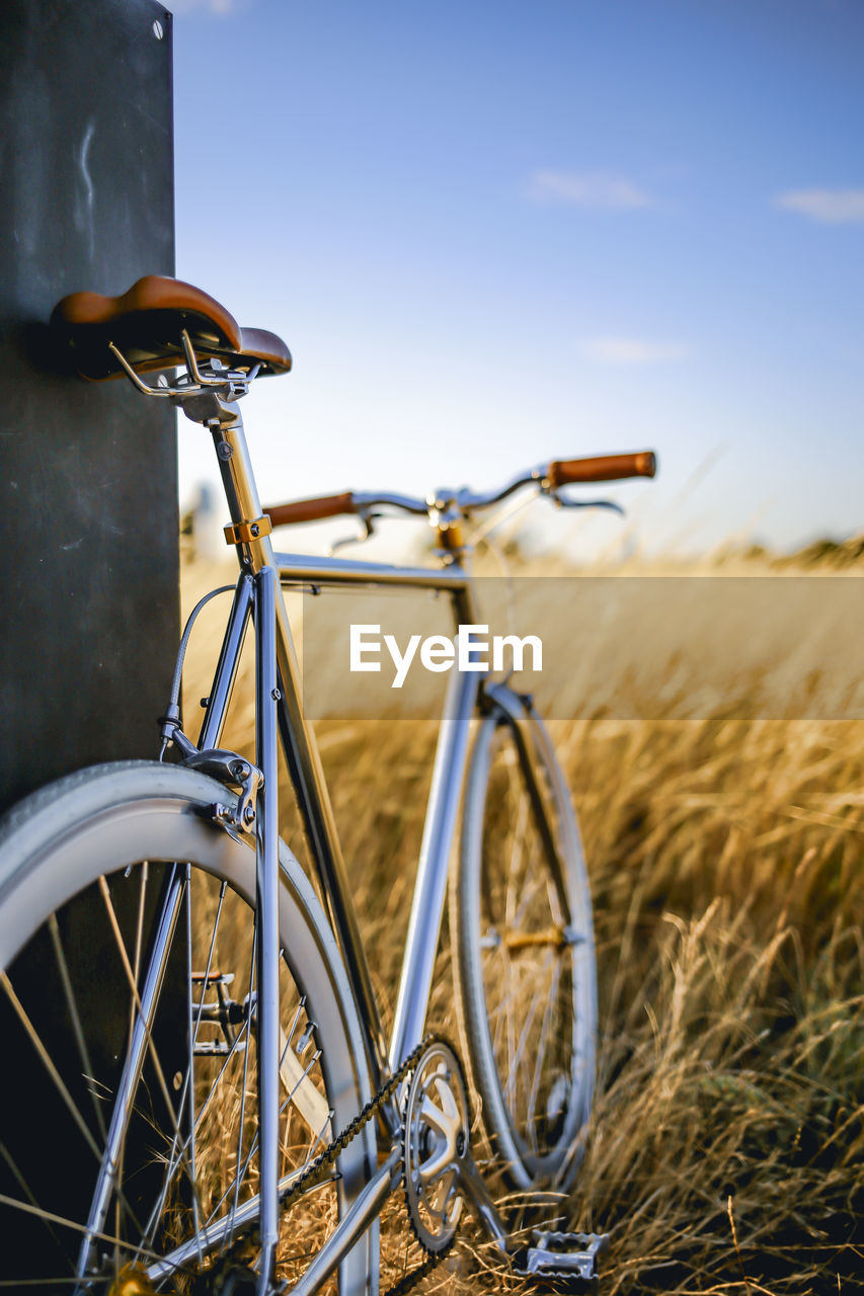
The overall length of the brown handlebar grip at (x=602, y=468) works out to thirteen centimetres.
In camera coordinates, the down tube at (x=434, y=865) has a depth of one hundred eighty-three centimetres.
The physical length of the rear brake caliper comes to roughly twelve centimetres.
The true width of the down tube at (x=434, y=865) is three centimetres.
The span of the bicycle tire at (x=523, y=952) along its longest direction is sixty-six centimetres.
